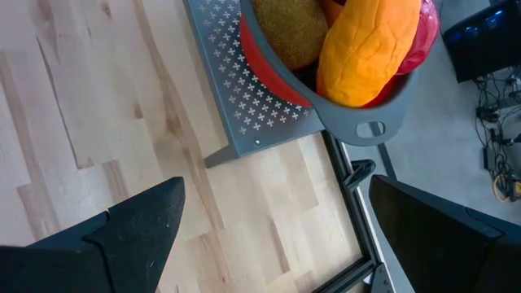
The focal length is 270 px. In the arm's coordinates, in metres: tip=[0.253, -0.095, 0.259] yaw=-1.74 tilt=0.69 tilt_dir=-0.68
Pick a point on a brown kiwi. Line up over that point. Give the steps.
Brown kiwi: at (290, 19)
Where the gripper would land: (191, 200)
Error right in the image ≈ 0.031 m
Error up in the image ≈ 0.126 m
Image right, in the arm's axes = (cos(yaw), sin(yaw)) = (cos(-1.74), sin(-1.74)) = (-0.168, -0.986)
Image up, in the arm's axes = (-sin(yaw), cos(yaw)) = (0.986, -0.168)
Move = error right × image right + error up × image up = 0.031 × (-0.168, -0.986) + 0.126 × (0.986, -0.168) = (0.119, -0.052) m
New position = tip + move = (0.253, -0.095) + (0.119, -0.052) = (0.372, -0.147) m
Distance to move = √(0.119² + (-0.052)²) = 0.130 m
Lined up before the move (within 0.02 m)? 0.130 ≥ 0.02, so no
